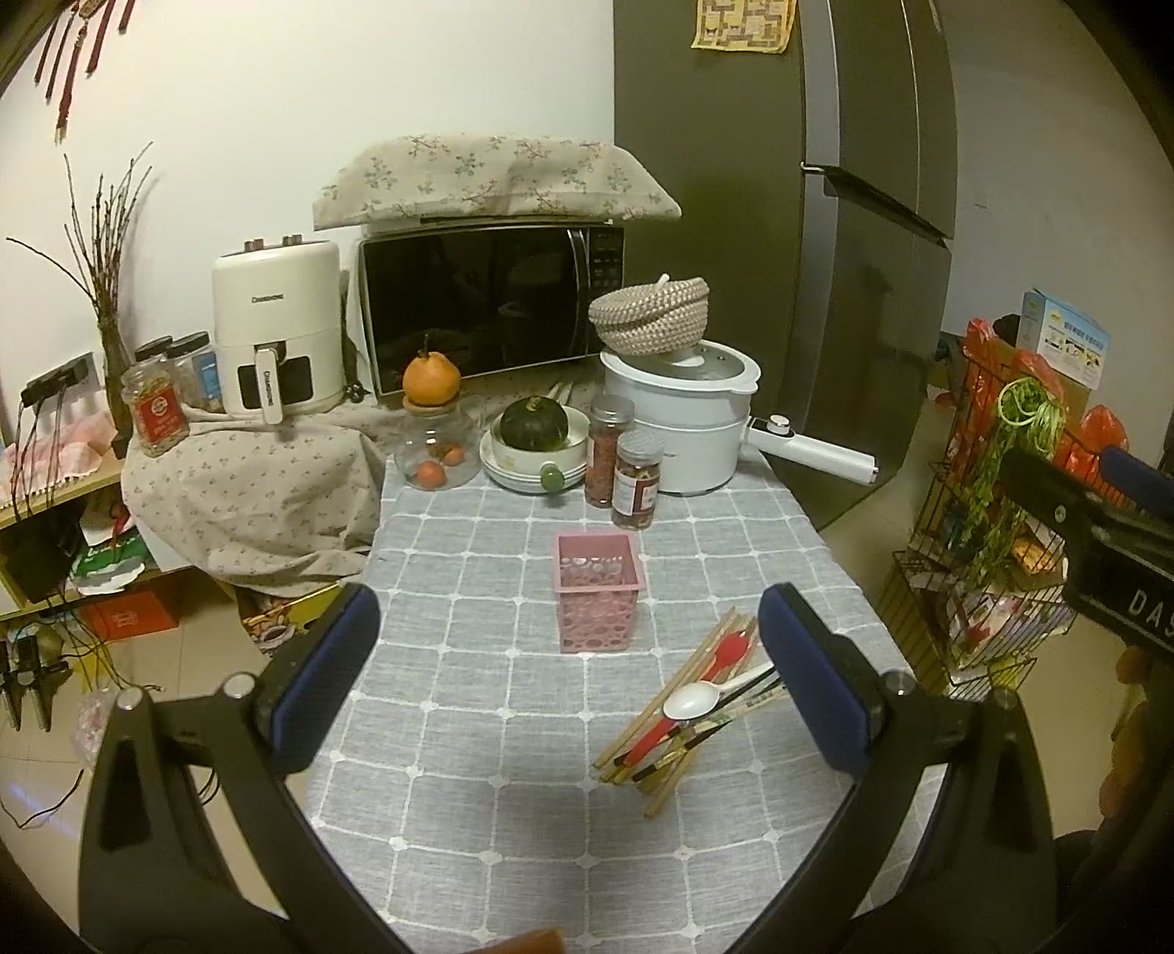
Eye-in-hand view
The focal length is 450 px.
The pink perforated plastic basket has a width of 0.068 m.
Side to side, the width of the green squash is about 0.097 m.
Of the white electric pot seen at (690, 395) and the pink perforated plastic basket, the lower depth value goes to the pink perforated plastic basket.
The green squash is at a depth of 0.627 m.
